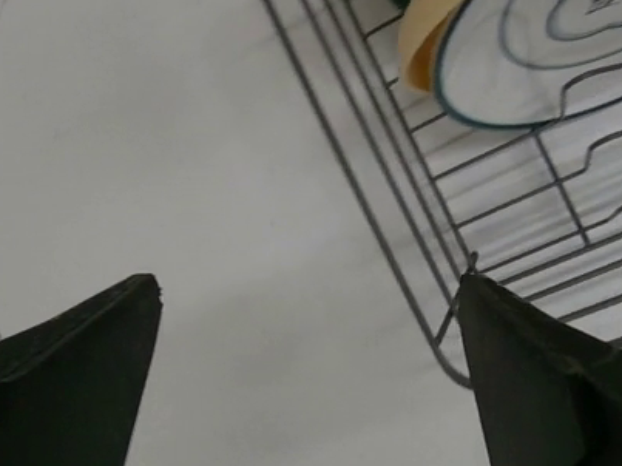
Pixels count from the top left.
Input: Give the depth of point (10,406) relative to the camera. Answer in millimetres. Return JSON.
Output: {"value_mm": 83}
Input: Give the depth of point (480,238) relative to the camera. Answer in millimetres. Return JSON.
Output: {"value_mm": 363}
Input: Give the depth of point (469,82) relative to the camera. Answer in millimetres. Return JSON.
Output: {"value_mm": 262}
